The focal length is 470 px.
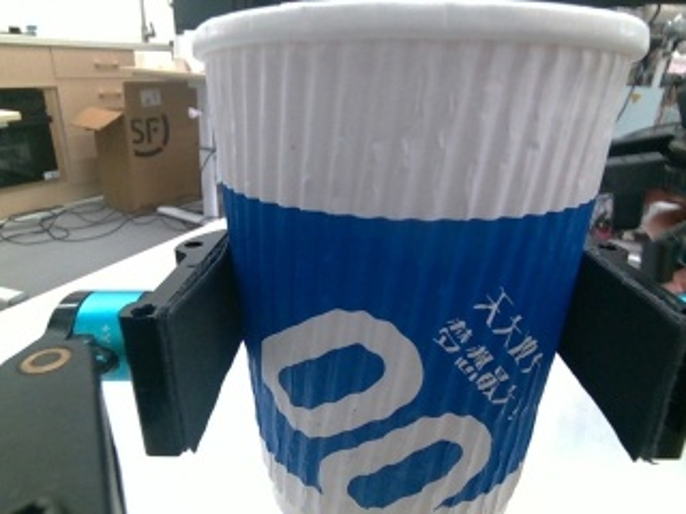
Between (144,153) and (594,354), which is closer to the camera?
(594,354)

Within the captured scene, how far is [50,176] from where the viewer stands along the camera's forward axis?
2465 millimetres

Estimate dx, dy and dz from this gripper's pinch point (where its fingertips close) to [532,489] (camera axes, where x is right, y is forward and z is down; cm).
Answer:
(9.3, 13.9, 12.1)

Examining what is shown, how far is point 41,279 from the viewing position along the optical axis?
1.794 m

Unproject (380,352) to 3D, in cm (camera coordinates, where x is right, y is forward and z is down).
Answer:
(0.6, 7.0, 1.4)

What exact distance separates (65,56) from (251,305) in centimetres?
289.2

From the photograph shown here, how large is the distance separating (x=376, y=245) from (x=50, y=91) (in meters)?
2.866

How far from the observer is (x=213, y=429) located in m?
0.283

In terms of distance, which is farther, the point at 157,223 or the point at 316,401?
the point at 157,223

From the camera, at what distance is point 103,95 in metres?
2.608

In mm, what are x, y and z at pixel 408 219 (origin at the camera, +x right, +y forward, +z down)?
(9, 62, -5)

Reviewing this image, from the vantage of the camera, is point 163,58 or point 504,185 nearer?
point 504,185

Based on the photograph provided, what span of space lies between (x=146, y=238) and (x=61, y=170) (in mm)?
772

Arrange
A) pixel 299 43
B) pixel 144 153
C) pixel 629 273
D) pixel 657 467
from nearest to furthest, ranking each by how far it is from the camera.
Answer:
pixel 299 43, pixel 629 273, pixel 657 467, pixel 144 153

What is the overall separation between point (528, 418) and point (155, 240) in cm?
228.3

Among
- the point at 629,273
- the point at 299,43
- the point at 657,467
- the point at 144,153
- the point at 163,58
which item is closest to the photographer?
the point at 299,43

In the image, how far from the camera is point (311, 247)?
0.222 feet

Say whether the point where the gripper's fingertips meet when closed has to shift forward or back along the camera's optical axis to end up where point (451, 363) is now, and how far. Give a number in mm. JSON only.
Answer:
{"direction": "back", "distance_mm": 42}

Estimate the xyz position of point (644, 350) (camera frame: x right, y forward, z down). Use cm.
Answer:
(4.8, 7.3, 1.5)

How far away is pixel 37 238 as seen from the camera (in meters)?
2.132

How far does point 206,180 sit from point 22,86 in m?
1.018

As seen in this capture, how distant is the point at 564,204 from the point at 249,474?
0.787ft

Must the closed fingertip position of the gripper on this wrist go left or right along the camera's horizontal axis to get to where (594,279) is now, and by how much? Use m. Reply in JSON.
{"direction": "right", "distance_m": 0.036}

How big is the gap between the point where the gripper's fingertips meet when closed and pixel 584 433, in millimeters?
251

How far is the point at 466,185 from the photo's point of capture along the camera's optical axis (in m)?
0.060

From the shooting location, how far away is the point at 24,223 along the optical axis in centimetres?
230.1

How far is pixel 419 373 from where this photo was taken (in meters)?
0.071
